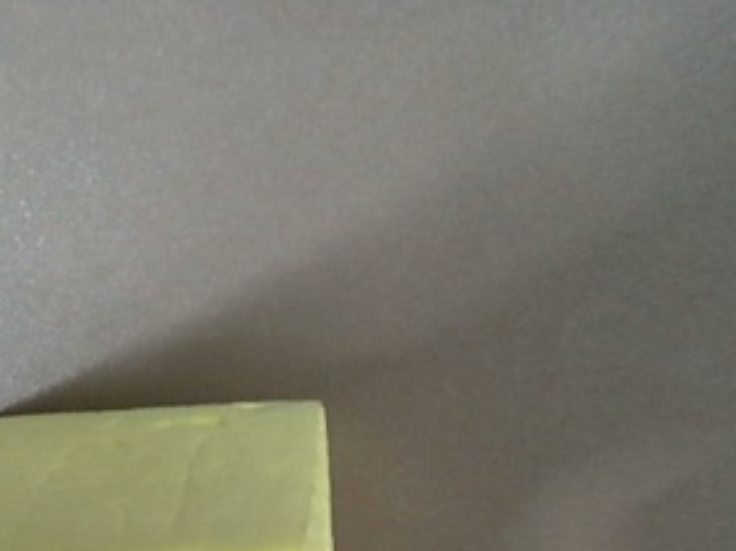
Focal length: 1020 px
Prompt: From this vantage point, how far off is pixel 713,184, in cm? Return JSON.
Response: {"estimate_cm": 17.3}

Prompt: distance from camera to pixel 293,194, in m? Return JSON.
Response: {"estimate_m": 0.172}

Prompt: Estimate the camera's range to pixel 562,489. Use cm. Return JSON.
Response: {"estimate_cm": 18.3}

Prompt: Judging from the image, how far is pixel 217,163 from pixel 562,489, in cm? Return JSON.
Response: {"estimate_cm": 8.3}

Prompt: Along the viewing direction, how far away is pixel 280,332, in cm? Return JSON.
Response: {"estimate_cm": 17.6}

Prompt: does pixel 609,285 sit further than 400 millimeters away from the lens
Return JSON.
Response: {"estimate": false}

